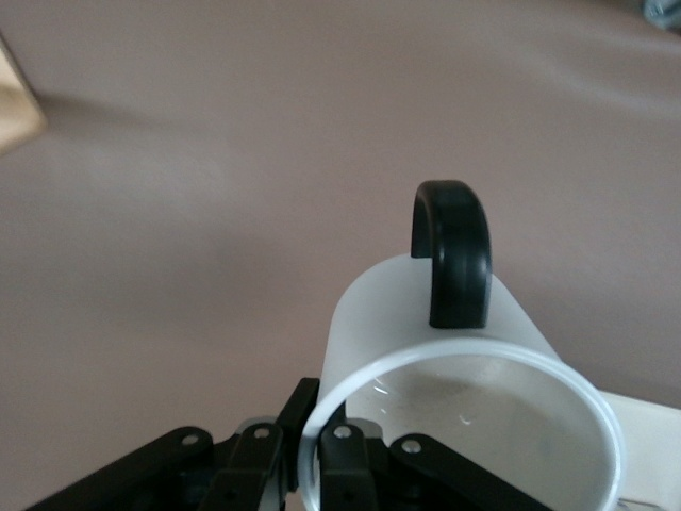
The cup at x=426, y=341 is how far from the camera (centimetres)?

11.2 centimetres

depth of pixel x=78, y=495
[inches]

3.6 inches

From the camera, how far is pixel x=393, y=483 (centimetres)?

10.8 centimetres

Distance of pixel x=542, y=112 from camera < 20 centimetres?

no

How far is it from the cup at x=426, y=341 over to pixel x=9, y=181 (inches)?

19.2 inches

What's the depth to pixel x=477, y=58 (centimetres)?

42.5 centimetres

